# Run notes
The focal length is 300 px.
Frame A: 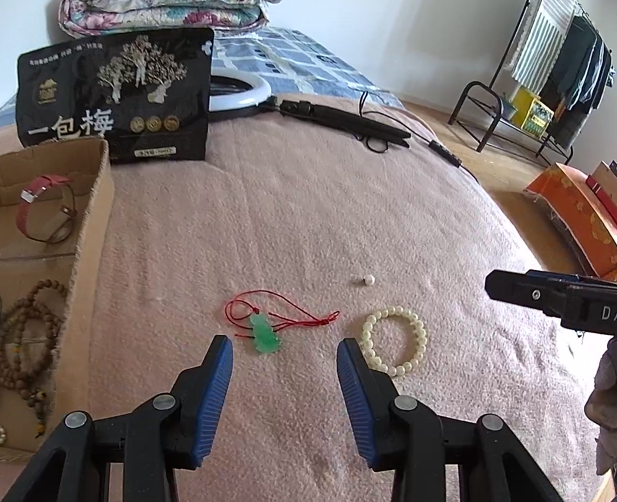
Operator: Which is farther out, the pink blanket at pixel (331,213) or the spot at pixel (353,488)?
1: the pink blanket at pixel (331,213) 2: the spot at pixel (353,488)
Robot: 1
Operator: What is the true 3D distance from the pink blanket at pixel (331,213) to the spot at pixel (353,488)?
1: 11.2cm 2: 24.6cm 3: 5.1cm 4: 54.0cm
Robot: 2
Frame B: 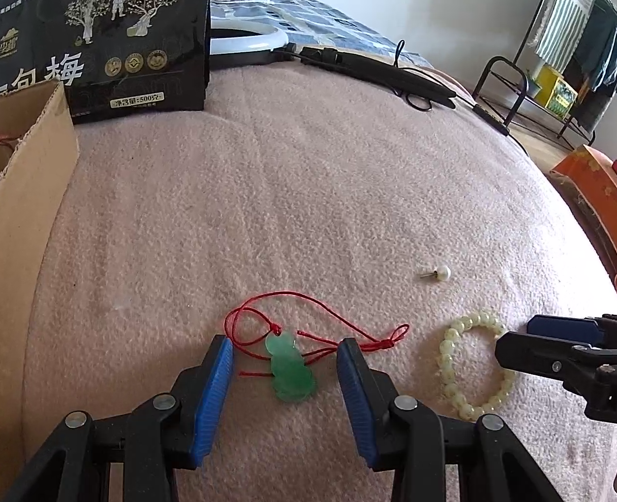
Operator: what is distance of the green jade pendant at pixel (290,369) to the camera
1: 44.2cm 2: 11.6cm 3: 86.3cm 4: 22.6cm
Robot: 2
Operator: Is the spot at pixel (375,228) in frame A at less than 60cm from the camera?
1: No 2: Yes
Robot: 2
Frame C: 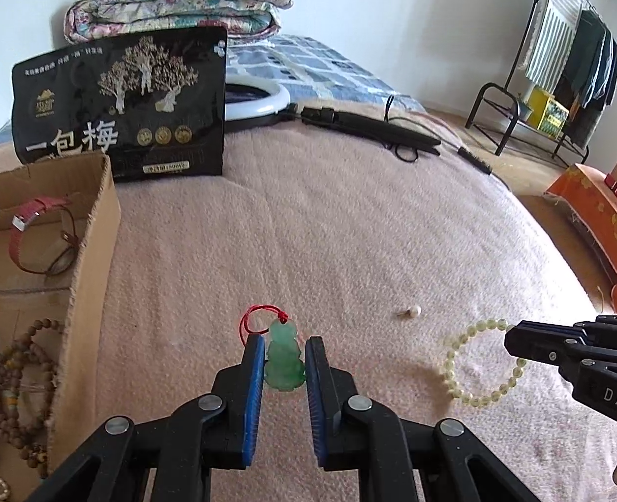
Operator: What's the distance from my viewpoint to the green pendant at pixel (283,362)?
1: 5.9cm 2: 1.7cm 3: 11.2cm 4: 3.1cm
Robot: 3
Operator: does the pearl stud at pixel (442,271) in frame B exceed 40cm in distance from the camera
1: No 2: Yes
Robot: 1
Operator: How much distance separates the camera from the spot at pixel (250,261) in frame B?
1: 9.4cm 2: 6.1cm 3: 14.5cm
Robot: 3
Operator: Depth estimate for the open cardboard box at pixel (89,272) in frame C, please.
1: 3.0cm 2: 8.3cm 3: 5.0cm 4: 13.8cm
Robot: 4
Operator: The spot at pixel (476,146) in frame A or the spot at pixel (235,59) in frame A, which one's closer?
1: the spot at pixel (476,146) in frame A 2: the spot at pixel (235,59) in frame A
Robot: 2
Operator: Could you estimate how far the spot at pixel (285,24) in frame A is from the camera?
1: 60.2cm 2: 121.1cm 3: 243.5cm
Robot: 2
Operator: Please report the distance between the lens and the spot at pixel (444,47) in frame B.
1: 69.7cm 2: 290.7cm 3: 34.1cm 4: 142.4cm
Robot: 4
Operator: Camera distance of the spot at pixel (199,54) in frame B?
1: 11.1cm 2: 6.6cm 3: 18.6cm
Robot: 3
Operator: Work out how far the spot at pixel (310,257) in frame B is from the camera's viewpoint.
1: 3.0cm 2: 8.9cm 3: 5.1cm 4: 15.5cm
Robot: 4
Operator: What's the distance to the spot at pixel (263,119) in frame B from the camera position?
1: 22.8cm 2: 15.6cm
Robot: 1
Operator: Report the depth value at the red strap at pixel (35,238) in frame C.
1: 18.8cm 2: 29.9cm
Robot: 1
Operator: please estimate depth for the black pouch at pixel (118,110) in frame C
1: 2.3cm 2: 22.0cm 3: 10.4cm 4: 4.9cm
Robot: 2
